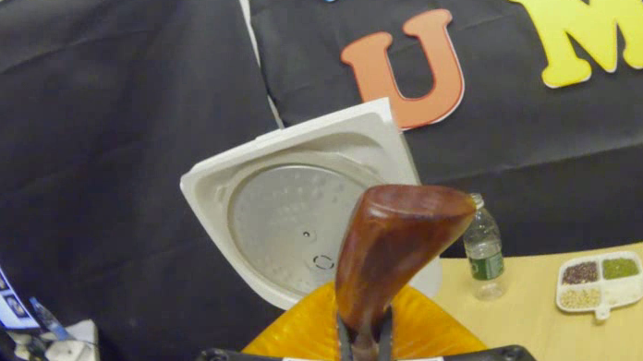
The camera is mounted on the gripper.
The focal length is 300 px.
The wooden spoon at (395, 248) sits 2.9 inches from the camera.
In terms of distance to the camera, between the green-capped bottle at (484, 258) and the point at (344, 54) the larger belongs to the point at (344, 54).
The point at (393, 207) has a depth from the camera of 2.8 inches.
